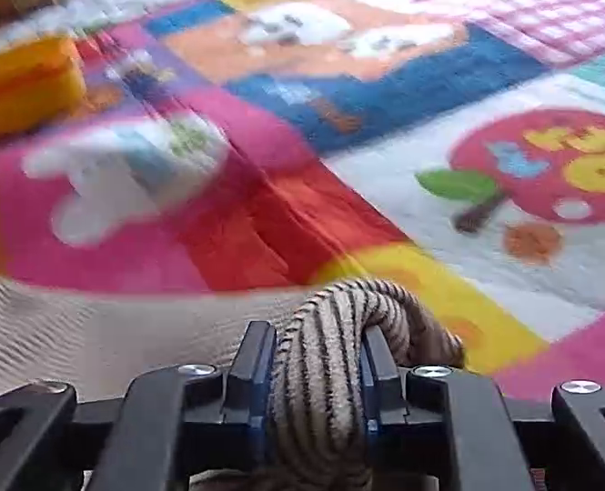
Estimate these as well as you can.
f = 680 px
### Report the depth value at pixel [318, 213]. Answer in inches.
13.5 in

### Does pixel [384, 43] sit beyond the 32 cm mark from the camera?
yes

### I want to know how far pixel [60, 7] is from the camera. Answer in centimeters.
100.3 cm

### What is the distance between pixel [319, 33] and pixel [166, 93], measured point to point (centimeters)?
15.6 cm

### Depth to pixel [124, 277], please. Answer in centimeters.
34.8 cm

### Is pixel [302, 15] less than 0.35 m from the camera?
no

